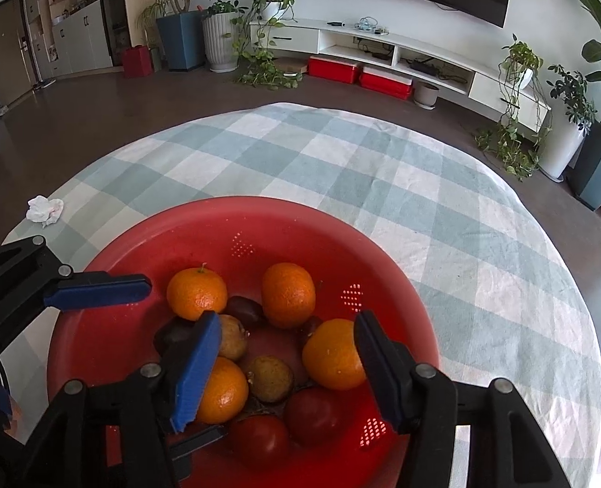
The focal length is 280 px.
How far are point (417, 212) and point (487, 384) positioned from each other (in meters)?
0.17

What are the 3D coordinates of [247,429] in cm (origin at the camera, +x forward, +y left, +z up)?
(11.4, 2.5, -9.0)

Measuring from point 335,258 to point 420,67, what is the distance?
1.90 m

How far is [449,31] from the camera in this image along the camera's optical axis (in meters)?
1.29

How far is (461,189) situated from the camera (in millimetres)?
292

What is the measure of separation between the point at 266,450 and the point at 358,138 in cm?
33.8

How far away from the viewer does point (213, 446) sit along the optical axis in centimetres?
12.5

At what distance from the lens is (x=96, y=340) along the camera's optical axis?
0.396ft

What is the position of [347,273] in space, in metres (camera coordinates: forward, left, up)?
(0.162, -0.028, -0.017)

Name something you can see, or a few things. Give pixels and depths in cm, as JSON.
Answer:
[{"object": "red perforated bowl", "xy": [286, 219], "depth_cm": 16.8}, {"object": "crumpled white tissue", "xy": [45, 209], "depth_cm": 20.7}, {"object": "checked cloth", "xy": [378, 173], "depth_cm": 29.3}]

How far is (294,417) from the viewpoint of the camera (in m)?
0.12

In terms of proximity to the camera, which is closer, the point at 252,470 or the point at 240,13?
the point at 252,470

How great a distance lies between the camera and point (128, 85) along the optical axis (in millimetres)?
1853

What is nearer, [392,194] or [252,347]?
[252,347]

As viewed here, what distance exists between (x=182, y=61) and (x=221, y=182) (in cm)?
236.2

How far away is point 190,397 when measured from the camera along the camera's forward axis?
72mm

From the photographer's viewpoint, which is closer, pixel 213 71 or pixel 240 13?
pixel 240 13

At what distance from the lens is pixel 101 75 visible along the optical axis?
226.2 centimetres
